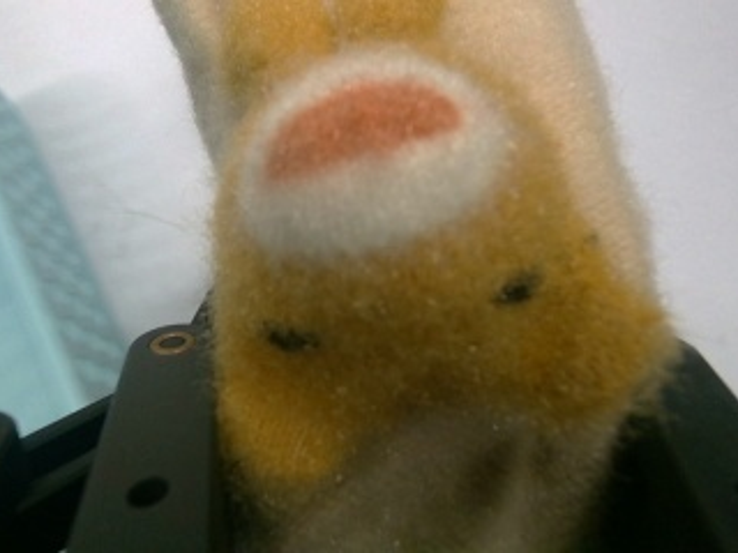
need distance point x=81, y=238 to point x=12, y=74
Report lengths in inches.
approx. 4.1 inches
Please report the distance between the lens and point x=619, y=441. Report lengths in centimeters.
approx. 6.2 centimeters
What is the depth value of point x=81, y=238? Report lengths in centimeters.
approx. 22.5 centimeters
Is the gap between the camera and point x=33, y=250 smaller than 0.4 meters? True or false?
true
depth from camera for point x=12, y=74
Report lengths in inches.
approx. 9.9 inches
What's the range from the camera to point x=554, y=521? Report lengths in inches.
approx. 2.6 inches
